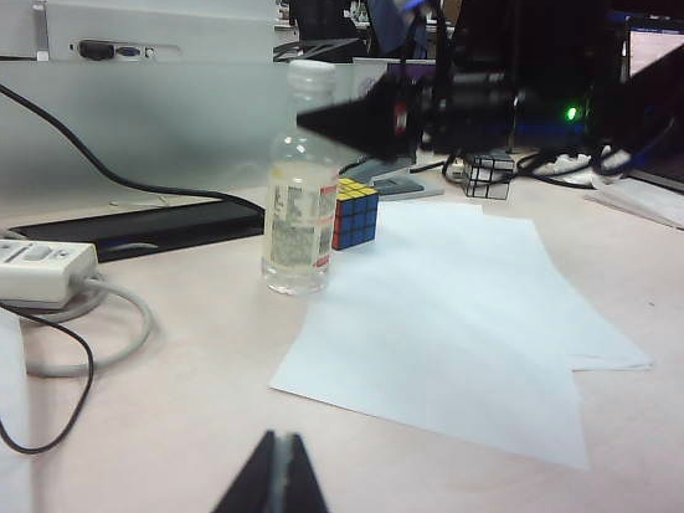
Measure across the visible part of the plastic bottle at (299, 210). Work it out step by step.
Physical size ≈ 20.3 cm
Edges: (292, 294), (313, 61)
Apparent size = √((313 - 292)² + (294 - 61)²) = 234 px
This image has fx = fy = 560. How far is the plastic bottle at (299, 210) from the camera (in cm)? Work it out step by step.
Depth = focal length × physical size / apparent size = 560 × 20.3 / 234 = 48.6 cm
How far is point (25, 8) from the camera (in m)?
0.704
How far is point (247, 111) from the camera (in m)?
0.724
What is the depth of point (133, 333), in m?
0.434
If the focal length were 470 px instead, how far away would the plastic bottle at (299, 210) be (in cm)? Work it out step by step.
Depth = focal length × physical size / apparent size = 470 × 20.3 / 234 = 40.8 cm
